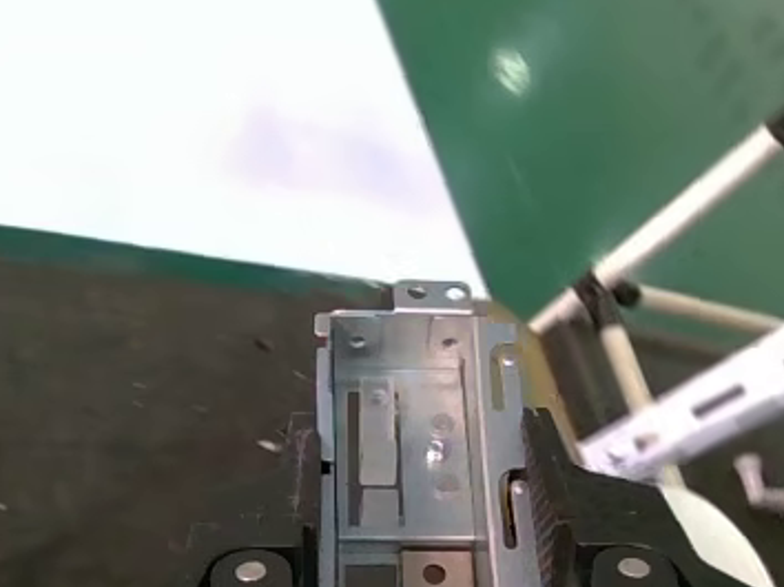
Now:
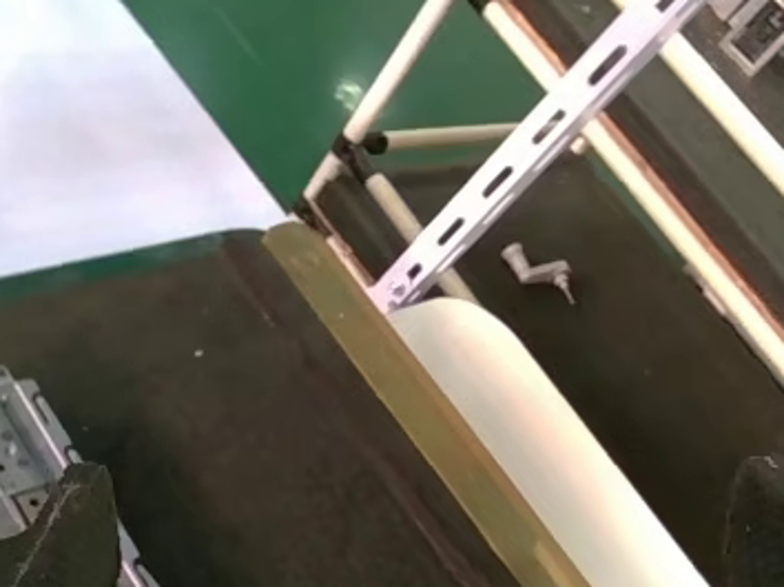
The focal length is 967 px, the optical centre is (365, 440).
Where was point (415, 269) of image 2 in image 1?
[647, 438]
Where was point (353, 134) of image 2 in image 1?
[603, 276]
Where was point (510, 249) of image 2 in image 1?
[746, 461]
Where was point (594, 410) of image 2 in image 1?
out of view
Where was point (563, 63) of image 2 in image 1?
out of view
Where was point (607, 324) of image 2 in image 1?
out of view
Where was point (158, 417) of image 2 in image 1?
[140, 532]
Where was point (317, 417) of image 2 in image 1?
out of view
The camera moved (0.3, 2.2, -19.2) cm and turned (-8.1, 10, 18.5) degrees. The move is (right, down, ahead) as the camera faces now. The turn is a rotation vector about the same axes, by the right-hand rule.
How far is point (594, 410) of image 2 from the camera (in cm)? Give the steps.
Match in image 1: out of view, so can't triangulate
Depth ≈ 127.7 cm
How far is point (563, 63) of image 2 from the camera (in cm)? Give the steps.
Match in image 1: out of view, so can't triangulate
Depth ≈ 99.2 cm
